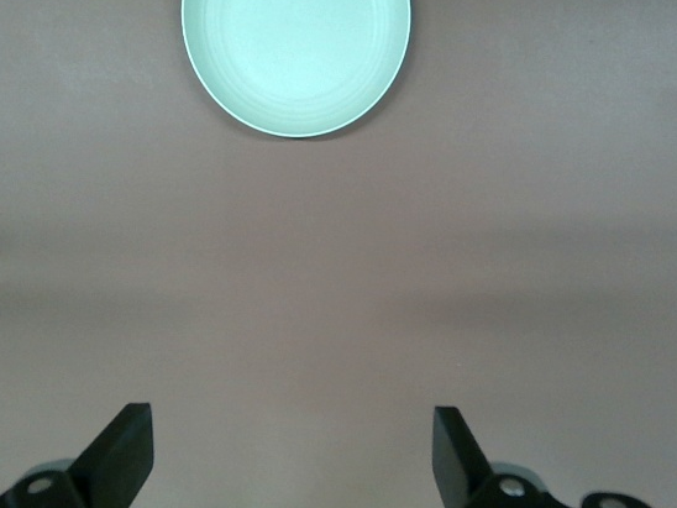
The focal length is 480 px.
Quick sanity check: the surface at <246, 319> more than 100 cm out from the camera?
no

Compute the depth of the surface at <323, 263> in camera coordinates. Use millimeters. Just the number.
546

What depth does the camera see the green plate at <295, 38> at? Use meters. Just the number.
0.485

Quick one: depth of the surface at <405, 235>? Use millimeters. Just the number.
537

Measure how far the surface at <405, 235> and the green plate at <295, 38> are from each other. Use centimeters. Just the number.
23.9

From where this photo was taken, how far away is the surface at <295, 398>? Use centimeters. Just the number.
58.8

